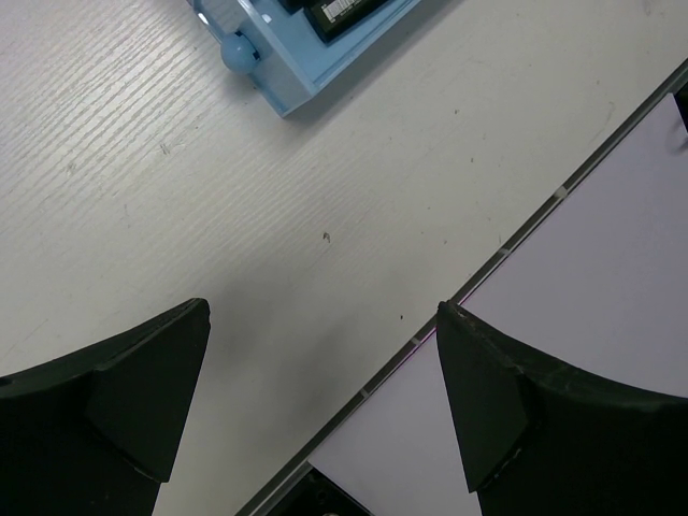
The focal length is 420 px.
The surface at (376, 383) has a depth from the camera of 0.306 meters.
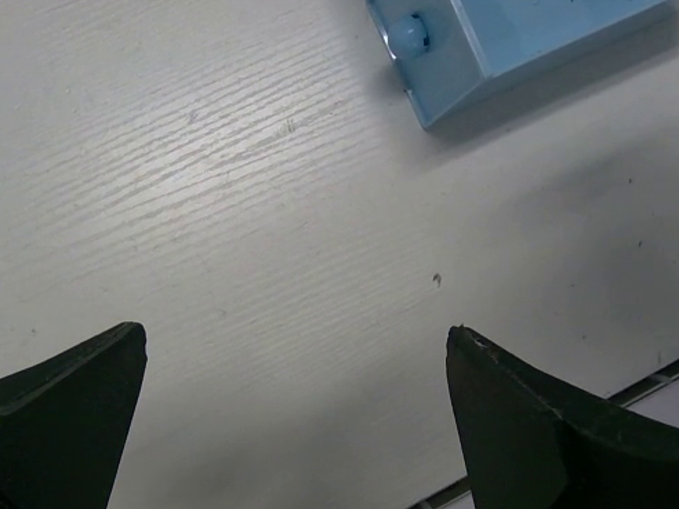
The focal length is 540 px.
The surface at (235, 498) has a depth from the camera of 0.262 meters.
